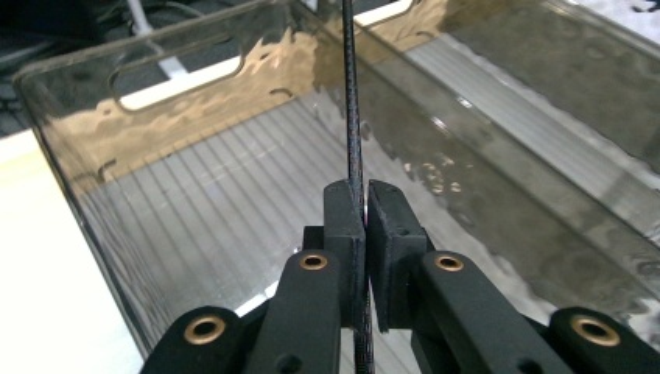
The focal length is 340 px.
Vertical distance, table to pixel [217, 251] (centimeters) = 0
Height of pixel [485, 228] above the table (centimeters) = 4
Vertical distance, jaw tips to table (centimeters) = 9
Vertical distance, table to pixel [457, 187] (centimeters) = 4
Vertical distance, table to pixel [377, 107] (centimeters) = 5
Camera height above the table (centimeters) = 19
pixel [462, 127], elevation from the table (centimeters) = 6
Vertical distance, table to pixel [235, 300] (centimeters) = 0
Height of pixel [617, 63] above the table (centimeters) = 4
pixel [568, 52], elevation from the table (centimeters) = 3
